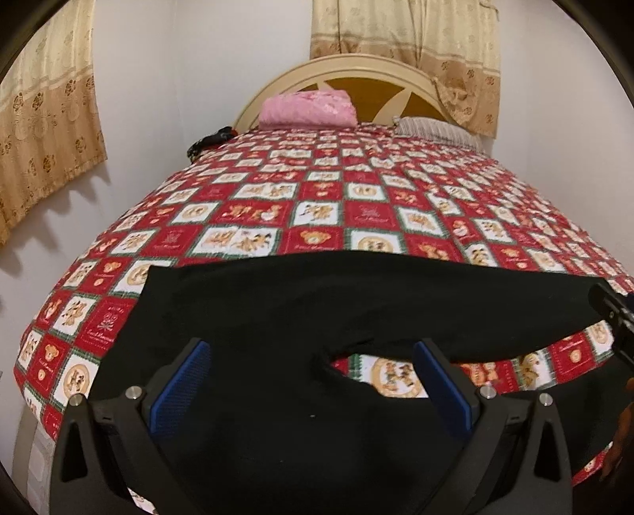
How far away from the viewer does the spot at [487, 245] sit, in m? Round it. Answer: around 0.33 metres
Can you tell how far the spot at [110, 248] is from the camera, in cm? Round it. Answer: around 34 centimetres
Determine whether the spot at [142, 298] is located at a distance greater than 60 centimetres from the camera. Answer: no
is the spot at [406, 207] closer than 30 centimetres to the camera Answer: no
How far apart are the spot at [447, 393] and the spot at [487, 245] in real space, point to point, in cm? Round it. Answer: around 37 centimetres
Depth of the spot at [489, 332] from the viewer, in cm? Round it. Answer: around 20 centimetres
